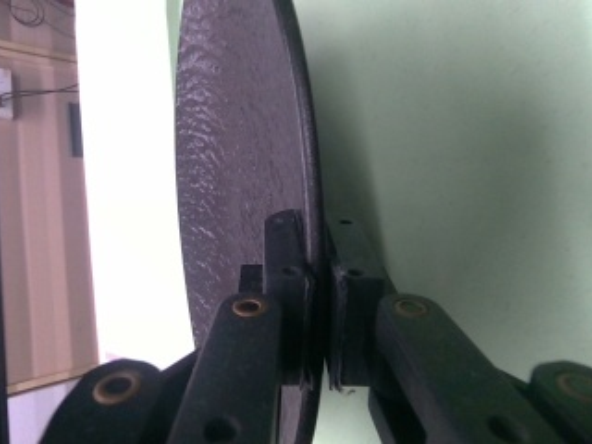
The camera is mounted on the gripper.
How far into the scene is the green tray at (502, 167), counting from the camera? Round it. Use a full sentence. The distance from the camera to the green tray at (502, 167) comes out to 13 centimetres.
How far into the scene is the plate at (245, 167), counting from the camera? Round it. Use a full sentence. The distance from the camera to the plate at (245, 167) comes out to 17 centimetres.
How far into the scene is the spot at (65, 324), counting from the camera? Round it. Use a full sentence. The distance from the camera to the spot at (65, 324) comes out to 139 centimetres.
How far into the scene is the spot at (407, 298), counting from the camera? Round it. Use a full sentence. The distance from the camera to the spot at (407, 298) comes out to 8 centimetres.
